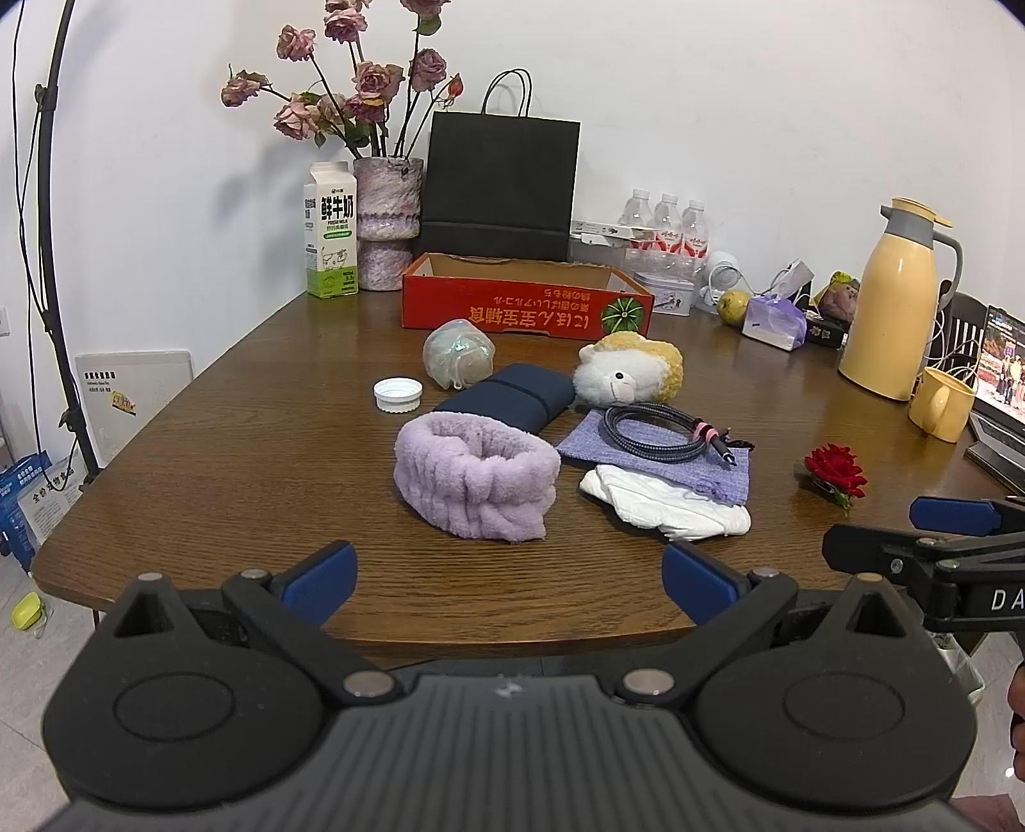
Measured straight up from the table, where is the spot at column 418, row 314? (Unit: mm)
Its height is 23 mm.

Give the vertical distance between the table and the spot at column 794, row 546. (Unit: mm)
Its height is 0 mm.

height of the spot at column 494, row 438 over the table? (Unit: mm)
It's 48 mm up.

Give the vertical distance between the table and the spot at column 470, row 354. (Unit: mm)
Its height is 44 mm.

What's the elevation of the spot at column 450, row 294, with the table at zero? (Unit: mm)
It's 52 mm up.

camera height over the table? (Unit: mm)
It's 186 mm up.

